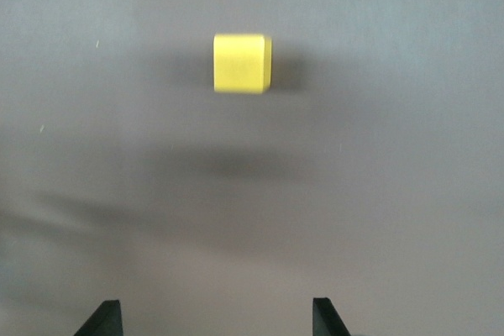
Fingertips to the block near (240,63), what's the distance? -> 23.3 centimeters
